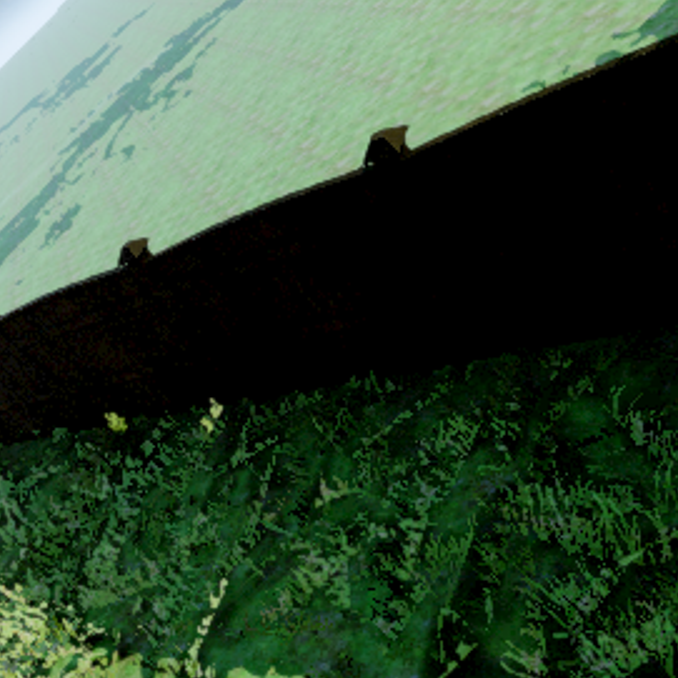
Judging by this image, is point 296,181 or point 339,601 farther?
point 296,181

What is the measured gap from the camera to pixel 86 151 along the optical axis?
26.3 m

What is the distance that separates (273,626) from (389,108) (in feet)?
29.5

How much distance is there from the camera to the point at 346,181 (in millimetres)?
6709

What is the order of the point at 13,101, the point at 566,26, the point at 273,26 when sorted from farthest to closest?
1. the point at 13,101
2. the point at 273,26
3. the point at 566,26

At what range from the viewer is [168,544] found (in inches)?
345

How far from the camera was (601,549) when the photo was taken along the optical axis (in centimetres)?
596

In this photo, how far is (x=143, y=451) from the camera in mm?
10386

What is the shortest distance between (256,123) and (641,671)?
14.0 metres

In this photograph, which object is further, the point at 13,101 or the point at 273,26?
the point at 13,101

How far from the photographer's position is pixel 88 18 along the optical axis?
65.7 m

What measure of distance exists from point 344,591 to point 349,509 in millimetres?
888

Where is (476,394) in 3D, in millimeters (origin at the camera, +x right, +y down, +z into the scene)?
(1188, 486, 7732)

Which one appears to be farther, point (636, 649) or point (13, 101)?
point (13, 101)

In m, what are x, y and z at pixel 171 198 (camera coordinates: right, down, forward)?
(-3.74, -3.10, 17.06)

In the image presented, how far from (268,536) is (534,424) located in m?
2.75

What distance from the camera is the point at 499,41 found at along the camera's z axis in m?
12.7

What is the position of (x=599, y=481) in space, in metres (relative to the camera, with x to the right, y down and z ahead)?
(1.85, 1.04, 6.40)

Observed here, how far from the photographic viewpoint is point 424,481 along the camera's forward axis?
7.26 m

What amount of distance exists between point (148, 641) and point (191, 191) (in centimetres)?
1075

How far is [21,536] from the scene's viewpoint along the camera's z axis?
10463 millimetres

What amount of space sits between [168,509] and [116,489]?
996 millimetres

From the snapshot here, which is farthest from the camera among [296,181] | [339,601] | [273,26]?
[273,26]
